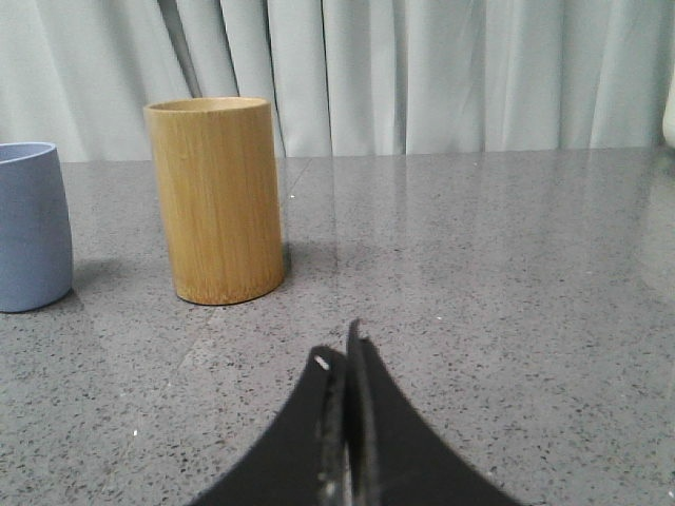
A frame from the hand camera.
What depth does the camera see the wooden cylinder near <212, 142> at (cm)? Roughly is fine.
32 centimeters.
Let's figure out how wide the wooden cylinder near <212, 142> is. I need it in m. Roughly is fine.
0.08 meters.
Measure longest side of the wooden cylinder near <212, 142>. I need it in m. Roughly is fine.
0.15 meters.
